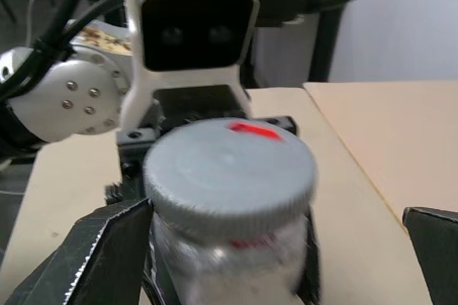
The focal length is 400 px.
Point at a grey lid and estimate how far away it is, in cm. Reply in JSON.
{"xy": [225, 178], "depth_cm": 10.1}
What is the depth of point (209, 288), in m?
0.102
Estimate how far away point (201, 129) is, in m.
0.120
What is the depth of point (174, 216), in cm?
9.5
